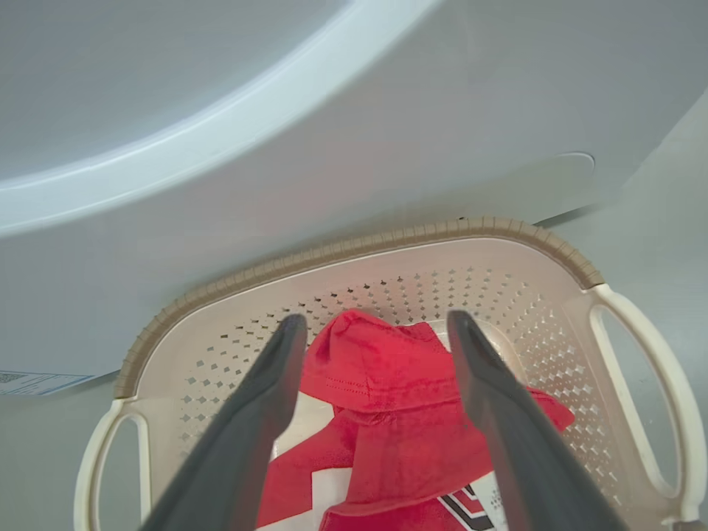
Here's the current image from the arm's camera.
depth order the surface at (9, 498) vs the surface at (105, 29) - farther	surface at (9, 498)
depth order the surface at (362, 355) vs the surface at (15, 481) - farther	surface at (15, 481)
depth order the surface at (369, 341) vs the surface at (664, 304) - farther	surface at (664, 304)
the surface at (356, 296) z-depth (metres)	0.258
